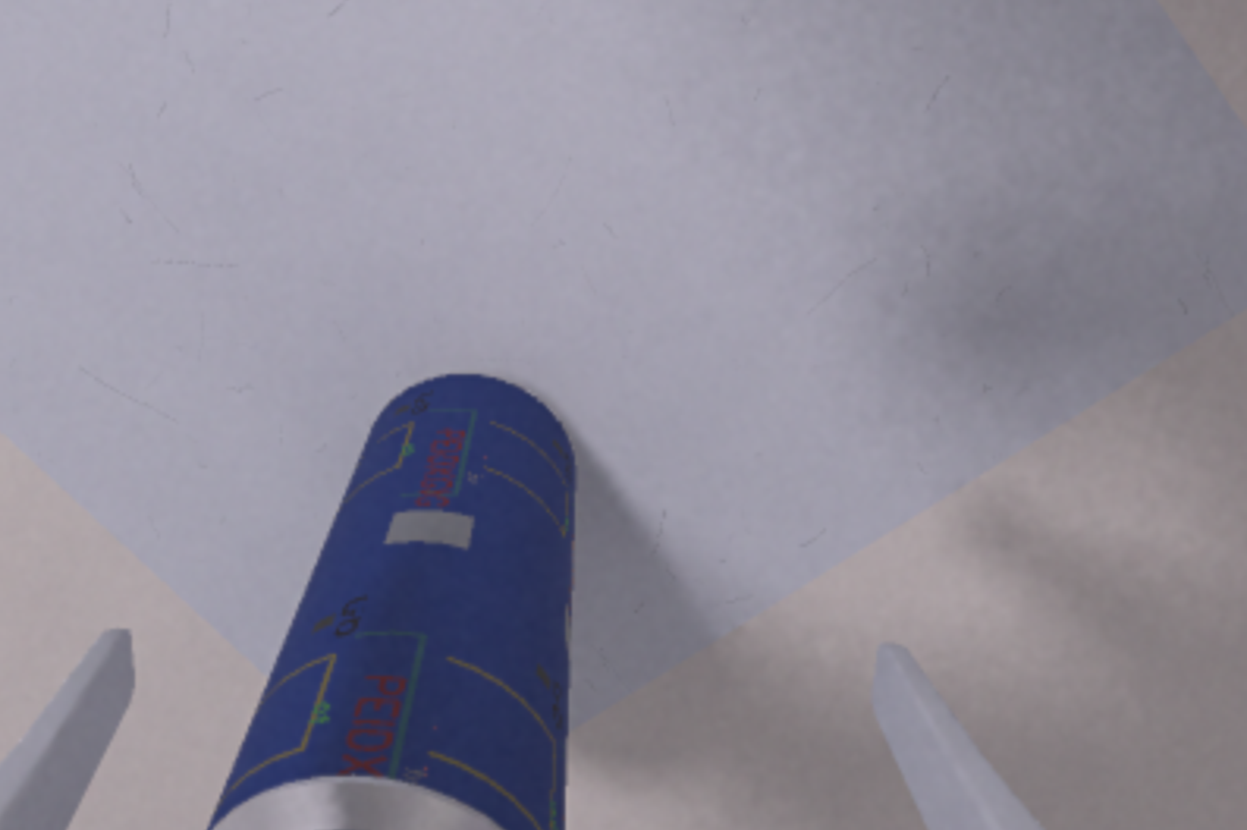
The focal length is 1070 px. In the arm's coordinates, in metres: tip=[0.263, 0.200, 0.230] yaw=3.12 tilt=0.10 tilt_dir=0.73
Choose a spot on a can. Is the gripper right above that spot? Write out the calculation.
Can: pixel (422, 658)
Spot straight below the gripper: (551, 254)
Offset right in the picture ≈ -0.014 m
Offset up in the picture ≈ -0.029 m
Picture right, in the arm's axes = (cos(yaw), sin(yaw)) = (cos(3.12), sin(3.12)) = (-1.000, 0.022)
Picture up, in the arm's axes = (-sin(yaw), cos(yaw)) = (-0.022, -1.000)
Move = offset right × picture right + offset up × picture up = -0.014 × (-1.000, 0.022) + (-0.029) × (-0.022, -1.000) = (0.015, 0.029) m
Target = tip + move = (0.263, 0.200) + (0.015, 0.029) = (0.278, 0.229) m
Distance to move = √(0.015² + 0.029²) = 0.033 m
Lined up (within 0.02 m)? 0.033 ≥ 0.02, so no
